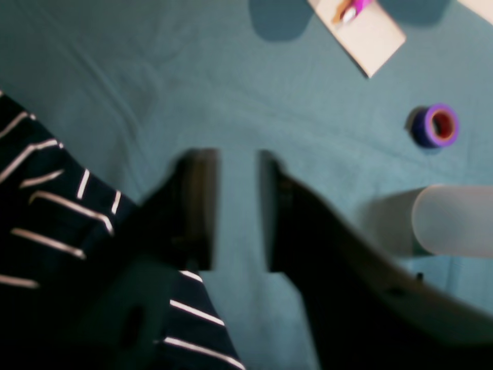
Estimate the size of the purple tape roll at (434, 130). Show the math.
Actual size ≈ 5.6 cm
Edges: (412, 125), (458, 125)
Apparent size = 458 − 412 = 46 px
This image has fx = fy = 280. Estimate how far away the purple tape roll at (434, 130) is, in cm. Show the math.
Depth = focal length × actual size / apparent size = 280 × 5.6 / 46 = 34.1 cm
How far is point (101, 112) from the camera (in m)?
0.235
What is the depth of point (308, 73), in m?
0.297
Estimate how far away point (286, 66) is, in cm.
28.9
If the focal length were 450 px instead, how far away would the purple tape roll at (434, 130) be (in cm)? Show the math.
Depth = focal length × actual size / apparent size = 450 × 5.6 / 46 = 54.8 cm
